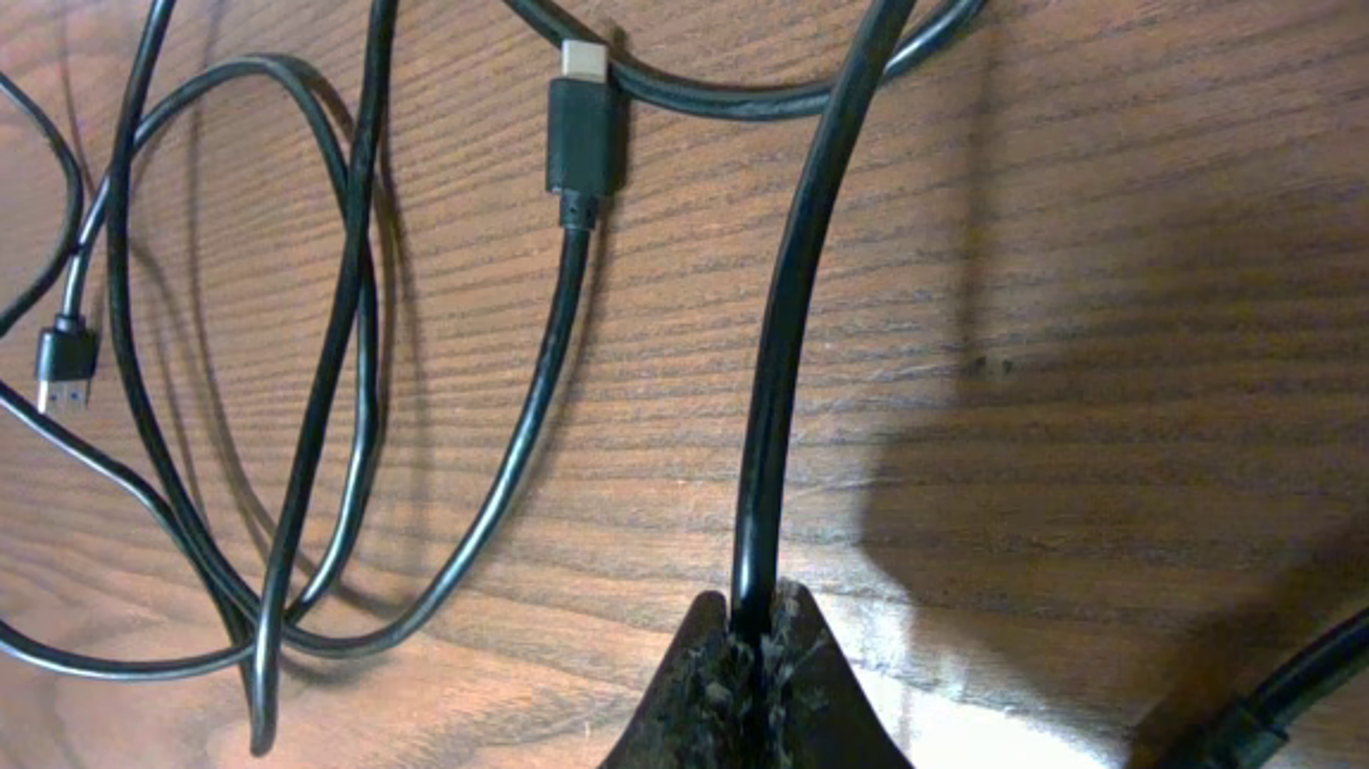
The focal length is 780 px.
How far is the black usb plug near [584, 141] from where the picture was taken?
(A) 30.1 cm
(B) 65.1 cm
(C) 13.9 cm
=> (C)
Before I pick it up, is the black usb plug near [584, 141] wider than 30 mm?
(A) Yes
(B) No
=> (B)
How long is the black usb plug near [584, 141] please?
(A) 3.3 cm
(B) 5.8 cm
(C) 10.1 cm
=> (A)
